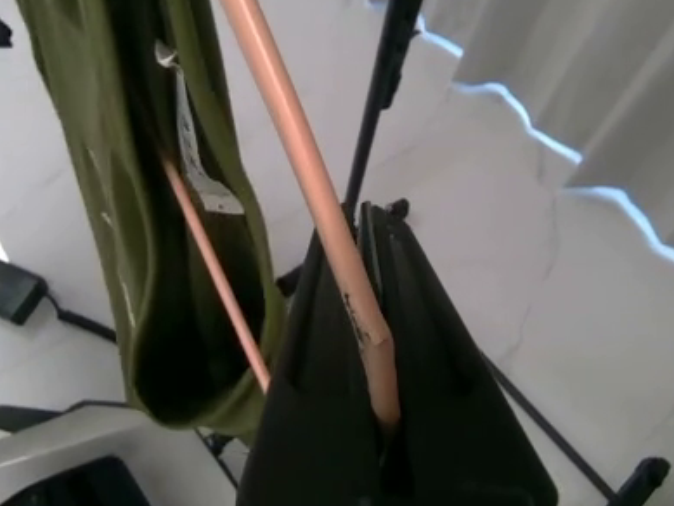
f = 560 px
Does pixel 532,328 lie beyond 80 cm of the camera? Yes
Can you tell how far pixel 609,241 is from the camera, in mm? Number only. 1338
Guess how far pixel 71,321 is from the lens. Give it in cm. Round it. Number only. 106
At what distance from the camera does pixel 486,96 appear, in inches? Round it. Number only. 60
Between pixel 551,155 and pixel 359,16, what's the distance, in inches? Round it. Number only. 27
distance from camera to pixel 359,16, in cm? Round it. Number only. 162
